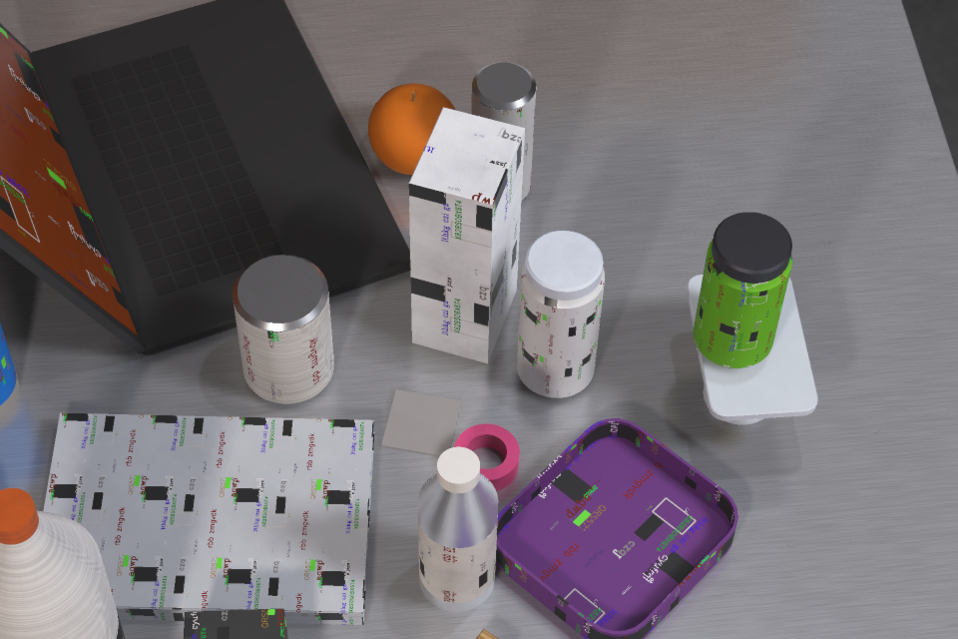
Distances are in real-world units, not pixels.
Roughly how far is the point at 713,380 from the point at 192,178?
1.645 feet

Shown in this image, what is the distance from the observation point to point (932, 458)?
1.564 m

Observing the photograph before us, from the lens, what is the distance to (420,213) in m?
1.478

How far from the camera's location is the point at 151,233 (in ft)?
5.475

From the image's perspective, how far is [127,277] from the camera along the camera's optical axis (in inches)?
64.66

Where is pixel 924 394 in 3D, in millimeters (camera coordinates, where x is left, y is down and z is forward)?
(-364, 61, 1600)

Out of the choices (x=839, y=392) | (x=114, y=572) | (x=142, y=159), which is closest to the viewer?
(x=114, y=572)

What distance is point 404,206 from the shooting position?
1.707 metres

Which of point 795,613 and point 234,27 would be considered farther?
point 234,27

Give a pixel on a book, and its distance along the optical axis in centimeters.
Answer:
(222, 511), 150.4 centimeters

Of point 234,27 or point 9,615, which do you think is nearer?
point 9,615

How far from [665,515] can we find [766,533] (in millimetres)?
80

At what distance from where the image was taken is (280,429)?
5.078 ft

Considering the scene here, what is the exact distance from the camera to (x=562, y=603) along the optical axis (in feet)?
4.777

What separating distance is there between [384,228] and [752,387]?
0.362 metres

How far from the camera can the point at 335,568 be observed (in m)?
1.476

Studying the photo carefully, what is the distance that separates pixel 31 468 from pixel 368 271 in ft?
1.056

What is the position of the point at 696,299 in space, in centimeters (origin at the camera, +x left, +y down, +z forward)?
(-17.2, -1.6, 155.6)
